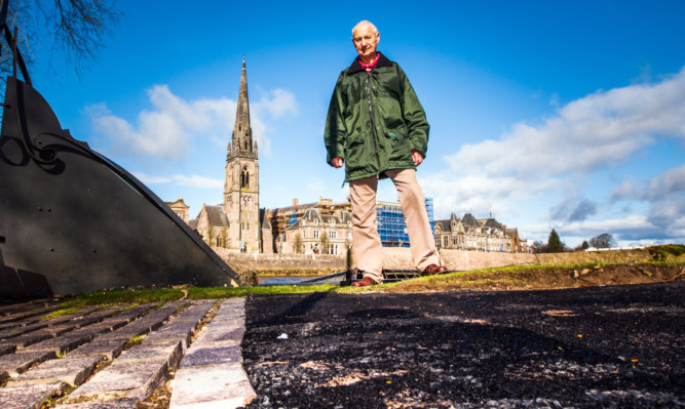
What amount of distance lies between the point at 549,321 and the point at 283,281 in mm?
41726

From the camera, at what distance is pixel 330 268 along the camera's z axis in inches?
2418

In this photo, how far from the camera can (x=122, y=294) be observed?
570 centimetres

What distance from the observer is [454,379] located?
139 cm

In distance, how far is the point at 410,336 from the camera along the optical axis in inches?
82.4

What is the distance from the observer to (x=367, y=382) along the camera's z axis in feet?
4.63

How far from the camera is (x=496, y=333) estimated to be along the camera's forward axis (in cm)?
204

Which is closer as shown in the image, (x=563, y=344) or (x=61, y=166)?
(x=563, y=344)

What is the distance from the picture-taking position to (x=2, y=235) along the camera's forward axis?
5.88 metres

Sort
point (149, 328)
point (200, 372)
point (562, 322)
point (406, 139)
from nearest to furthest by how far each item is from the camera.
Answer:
point (200, 372) → point (562, 322) → point (149, 328) → point (406, 139)

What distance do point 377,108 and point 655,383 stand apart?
4324mm

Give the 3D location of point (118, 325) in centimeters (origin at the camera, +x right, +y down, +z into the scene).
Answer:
(-166, 90, 306)

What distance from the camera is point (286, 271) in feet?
193

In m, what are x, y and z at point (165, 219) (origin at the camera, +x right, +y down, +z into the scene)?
(-2.98, 0.26, 6.98)

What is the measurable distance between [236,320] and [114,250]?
4.72 metres

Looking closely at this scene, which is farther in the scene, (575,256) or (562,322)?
(575,256)

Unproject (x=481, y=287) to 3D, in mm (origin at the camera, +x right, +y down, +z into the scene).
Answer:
(1772, 1063, 5285)

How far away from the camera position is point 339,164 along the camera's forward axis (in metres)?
5.30

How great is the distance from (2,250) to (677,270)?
9.93 meters

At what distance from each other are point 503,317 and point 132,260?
6.13 meters

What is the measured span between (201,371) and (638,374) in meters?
1.53

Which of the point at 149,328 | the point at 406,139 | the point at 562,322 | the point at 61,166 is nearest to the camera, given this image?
the point at 562,322

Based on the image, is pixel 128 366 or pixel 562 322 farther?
pixel 562 322
